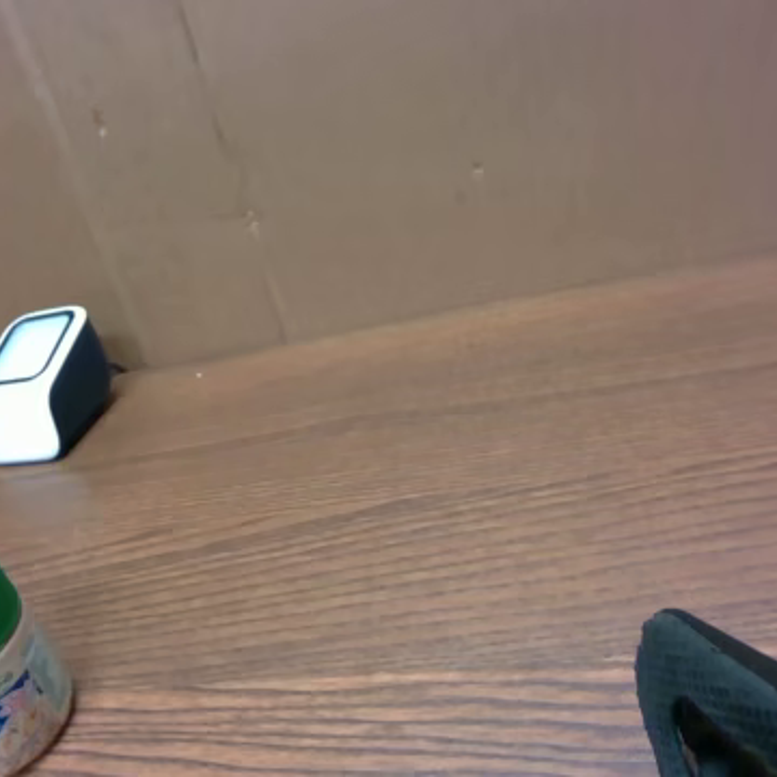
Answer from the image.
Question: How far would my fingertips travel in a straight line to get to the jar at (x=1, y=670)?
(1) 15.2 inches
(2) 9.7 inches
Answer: 2

